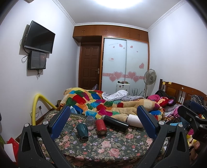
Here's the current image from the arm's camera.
[request] Camera distance of the patchwork quilt at 98,103? A rough figure will do.
[reply] It's roughly 1041 mm from the lens.
[request] How far apart are the dark green faceted cup at 82,131 and the black flask at 115,123 in real space, point to point? A rough figure will do.
[reply] About 219 mm, straight-line.
[request] At what distance from the camera does the dark green faceted cup at 82,131 appear? A rough figure will do.
[reply] Roughly 378 mm from the viewpoint.
[request] depth from camera for the black flask at 115,123
A rough figure will do.
[reply] Depth: 475 mm.
